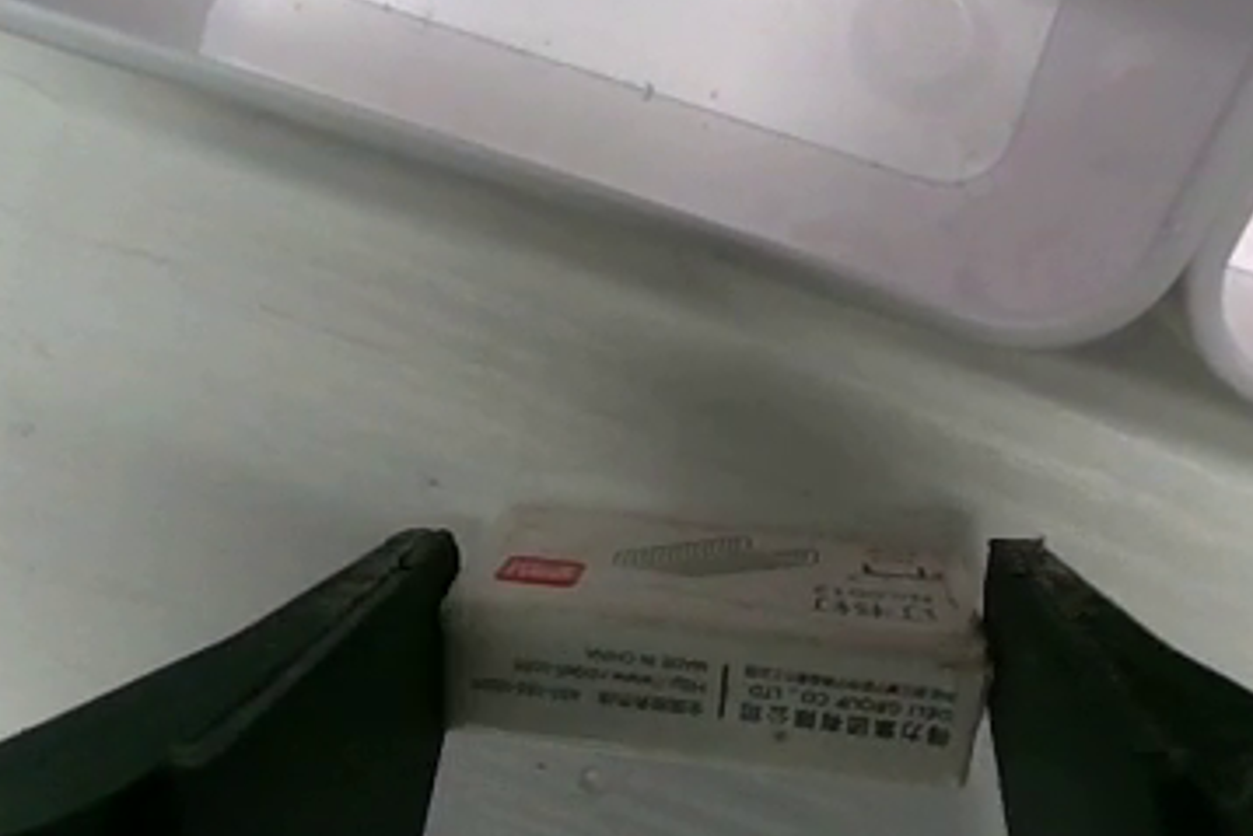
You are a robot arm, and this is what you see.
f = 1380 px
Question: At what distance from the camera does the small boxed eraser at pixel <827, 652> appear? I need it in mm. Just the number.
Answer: 132

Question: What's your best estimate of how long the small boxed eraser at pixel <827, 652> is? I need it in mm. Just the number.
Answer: 52

